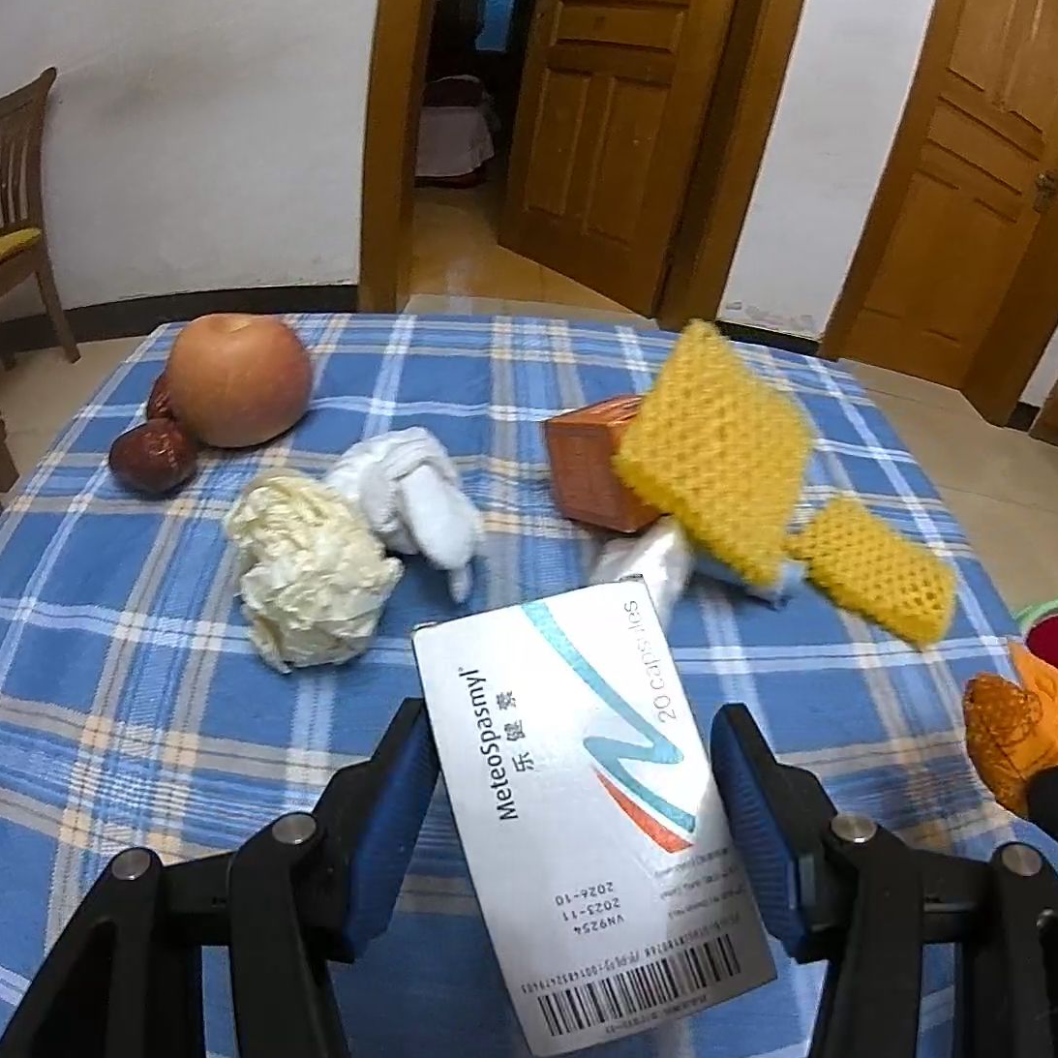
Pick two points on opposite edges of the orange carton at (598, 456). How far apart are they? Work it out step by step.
Physical size ≈ 5.1 cm
Edges: (590, 406), (611, 532)
Size in the image = √((611 - 590)² + (532 - 406)²) = 128 px
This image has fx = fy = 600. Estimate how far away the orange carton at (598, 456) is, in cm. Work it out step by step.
Depth = focal length × physical size / size in the image = 600 × 5.1 / 128 = 23.9 cm
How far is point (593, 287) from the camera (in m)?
1.89
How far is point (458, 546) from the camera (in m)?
0.20
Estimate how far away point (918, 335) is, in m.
1.83
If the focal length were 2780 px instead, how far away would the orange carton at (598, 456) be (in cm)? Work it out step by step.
Depth = focal length × physical size / size in the image = 2780 × 5.1 / 128 = 110.8 cm
